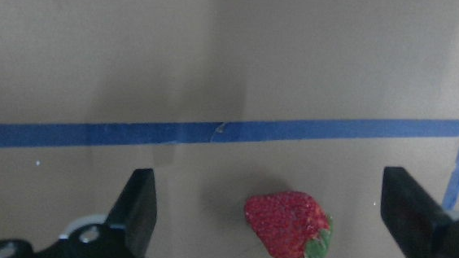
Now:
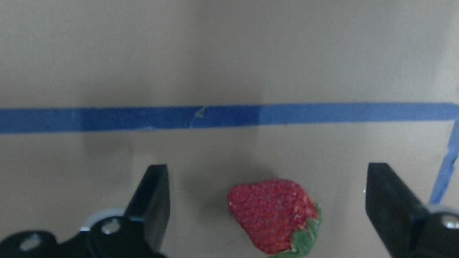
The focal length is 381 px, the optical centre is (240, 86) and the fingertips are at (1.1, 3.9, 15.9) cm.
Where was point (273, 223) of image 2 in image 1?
[287, 233]
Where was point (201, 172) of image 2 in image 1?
[219, 183]
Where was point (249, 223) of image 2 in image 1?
[264, 232]
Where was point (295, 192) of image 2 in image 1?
[307, 204]
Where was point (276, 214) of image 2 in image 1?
[290, 224]
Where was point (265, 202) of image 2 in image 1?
[279, 213]
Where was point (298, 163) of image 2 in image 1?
[311, 176]
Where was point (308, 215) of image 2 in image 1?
[320, 226]
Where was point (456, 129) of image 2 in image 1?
out of view
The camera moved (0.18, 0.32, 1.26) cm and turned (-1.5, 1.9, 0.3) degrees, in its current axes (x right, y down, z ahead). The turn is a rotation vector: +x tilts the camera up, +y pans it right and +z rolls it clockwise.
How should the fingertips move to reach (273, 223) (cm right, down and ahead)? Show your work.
Match in image 1: (287, 233)
Lens distortion: small
Without the rotation = (287, 233) rotated by (1.5, -1.9, -0.3) degrees = (275, 221)
Disparity in x = 275 - 273 = 2 px, too small to triangulate
Depth by eye ≈ 15.3 cm
Right of the camera = (x - centre x) * depth / focal length = (273 - 240) * 15.3 / 381 = 1.3 cm
Down from the camera = (y - centre y) * depth / focal length = (223 - 86) * 15.3 / 381 = 5.5 cm
Offset = (right, down, depth) - fingertips = (1.3, 5.5, 15.3) - (1.1, 3.9, 15.9) = (0.2, 1.6, -0.6) cm
Would closing now pinch that exact spot? maybe
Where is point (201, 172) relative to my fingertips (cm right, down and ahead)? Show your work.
Match in image 1: (219, 183)
Lens distortion: small
Without the rotation = (219, 183) rotated by (1.5, -1.9, -0.3) degrees = (207, 173)
Disparity in x = 207 - 201 = 6 px, too small to triangulate
Depth by eye ≈ 16.1 cm
Right of the camera = (x - centre x) * depth / focal length = (201 - 240) * 16.1 / 381 = -1.6 cm
Down from the camera = (y - centre y) * depth / focal length = (172 - 86) * 16.1 / 381 = 3.6 cm
Offset = (right, down, depth) - fingertips = (-1.6, 3.6, 16.1) - (1.1, 3.9, 15.9) = (-2.7, -0.3, 0.2) cm
Would closing now pinch that exact spot? maybe
